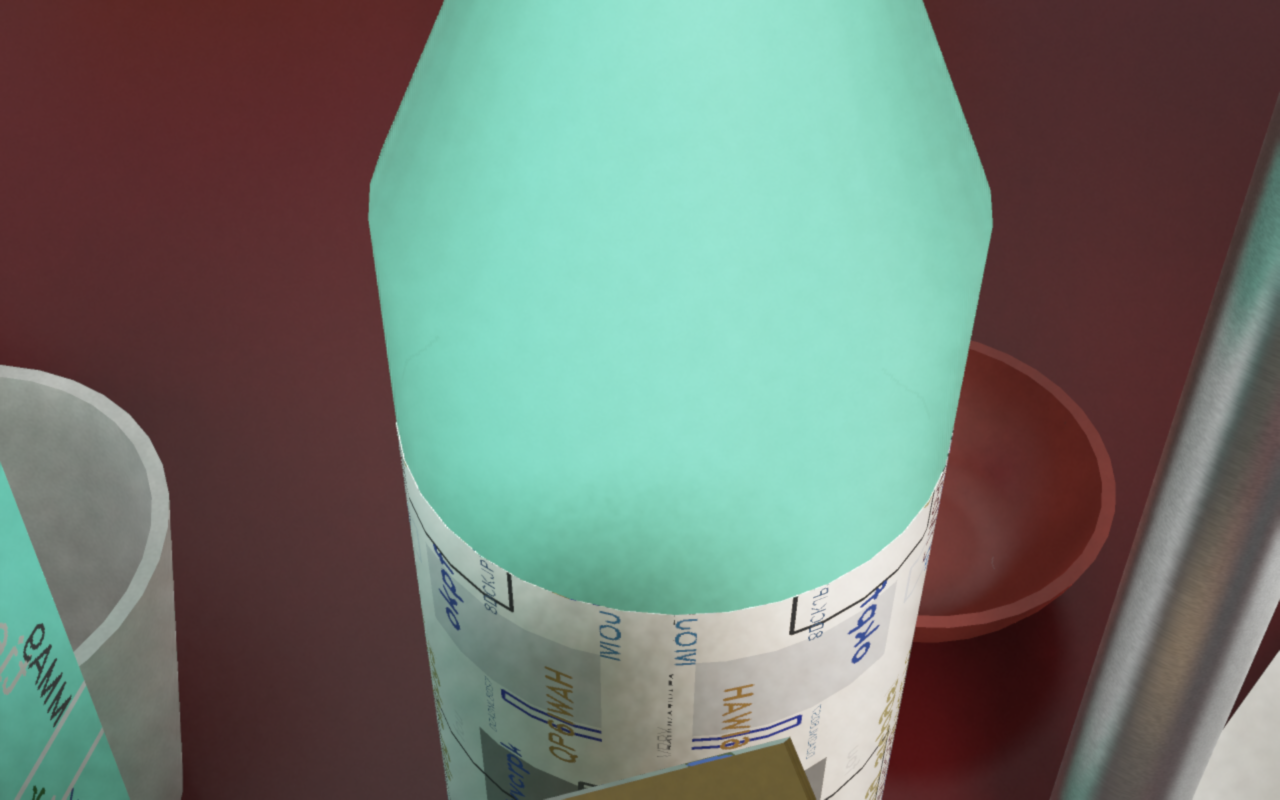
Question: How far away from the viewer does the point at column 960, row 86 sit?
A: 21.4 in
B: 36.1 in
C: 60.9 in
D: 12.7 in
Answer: A

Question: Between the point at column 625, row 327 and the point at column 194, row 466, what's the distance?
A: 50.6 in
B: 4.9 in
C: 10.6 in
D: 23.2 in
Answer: C

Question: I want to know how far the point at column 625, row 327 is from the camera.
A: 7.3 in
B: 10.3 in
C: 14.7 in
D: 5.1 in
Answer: A

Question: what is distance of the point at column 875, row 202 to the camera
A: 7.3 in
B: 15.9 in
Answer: A

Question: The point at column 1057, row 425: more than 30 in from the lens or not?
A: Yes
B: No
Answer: B

